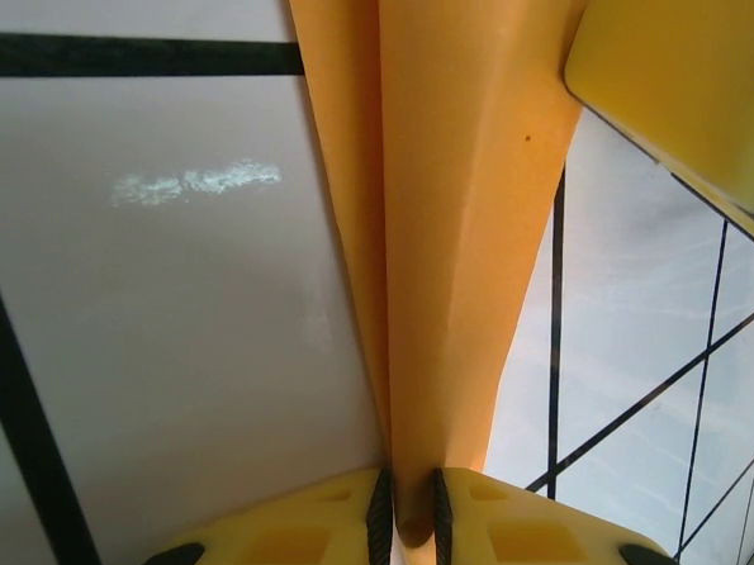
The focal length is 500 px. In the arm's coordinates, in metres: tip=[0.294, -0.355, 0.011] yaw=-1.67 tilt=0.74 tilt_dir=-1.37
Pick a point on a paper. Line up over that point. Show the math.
Paper: at (444, 253)
Where the gripper would land: (410, 489)
Gap right in the picture ≈ 0.004 m
Gap up in the picture ≈ 0.045 m
Picture right, in the arm's axes = (cos(yaw), sin(yaw)) = (cos(-1.67), sin(-1.67)) = (-0.099, -0.995)
Picture up, in the arm's axes = (-sin(yaw), cos(yaw)) = (0.995, -0.099)
Move = gap right · picture right + gap up · picture up = 0.004 · (-0.099, -0.995) + 0.045 · (0.995, -0.099) = (0.044, -0.008) m
Goal = tip + move = (0.294, -0.355) + (0.044, -0.008) = (0.338, -0.363) m
Length of the move = √(0.044² + (-0.008)²) = 0.045 m
Lined up already (within 0.02 m)? 0.045 ≥ 0.02, so no
